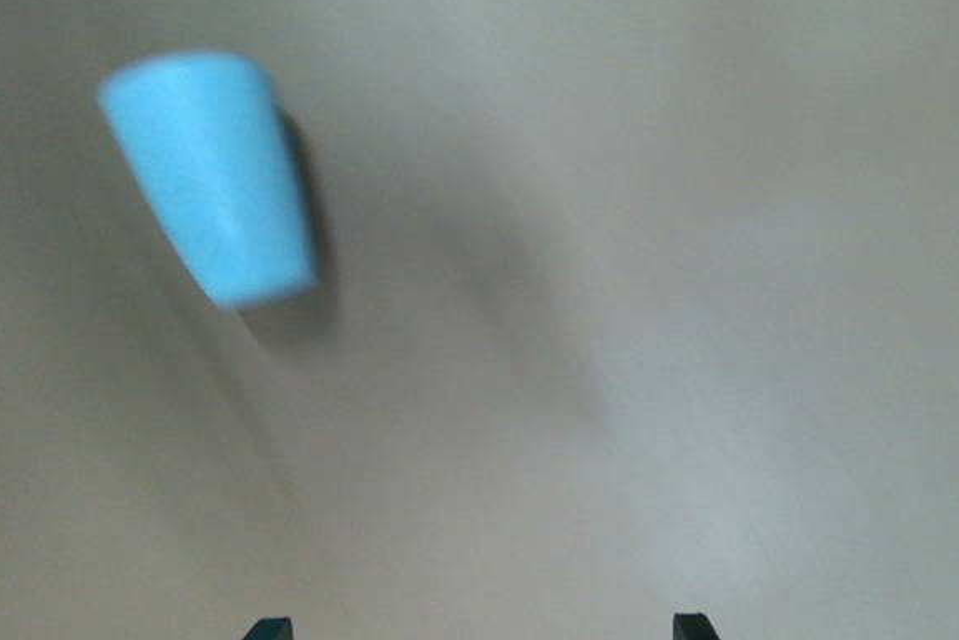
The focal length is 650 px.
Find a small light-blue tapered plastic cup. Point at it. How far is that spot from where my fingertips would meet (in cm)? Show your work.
Where the fingertips would meet: at (485, 625), depth ≈ 16.4 cm
Small light-blue tapered plastic cup: at (196, 123), depth ≈ 28.5 cm
Ahead = object depth - fingertip depth = 28.5 - 16.4 = 12.1 cm
Right of the fingertips ≈ -13.7 cm
Down from the fingertips ≈ -17.9 cm
Distance = sqrt(ahead^2 + right^2 + down^2) = sqrt(12.1^2 + (-13.7)^2 + (-17.9)^2) = 25.6 cm
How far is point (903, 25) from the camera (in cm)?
32.1
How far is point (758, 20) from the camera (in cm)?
32.6
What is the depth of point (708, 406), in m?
0.35
